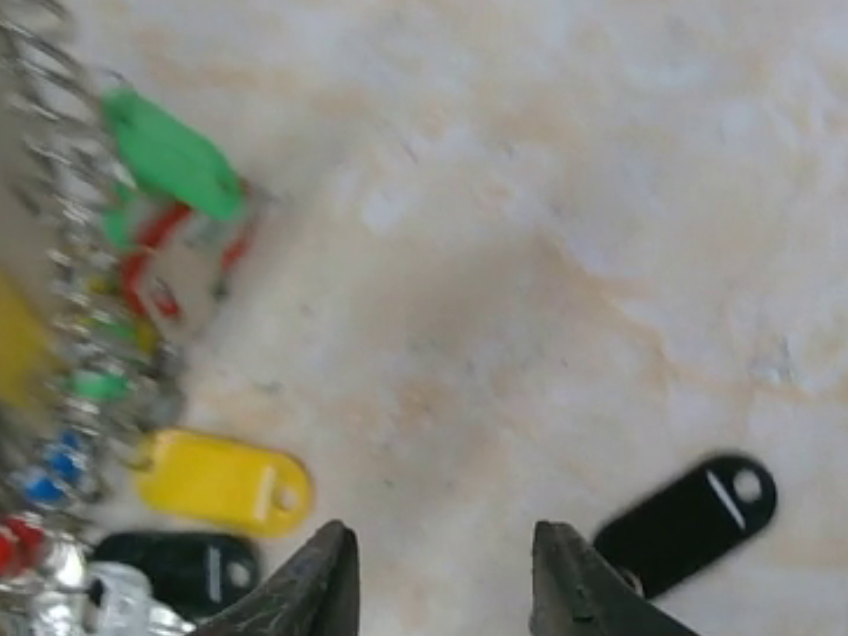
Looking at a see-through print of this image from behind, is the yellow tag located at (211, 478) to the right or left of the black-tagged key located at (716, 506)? right
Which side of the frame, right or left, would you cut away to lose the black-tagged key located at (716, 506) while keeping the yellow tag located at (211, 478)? right
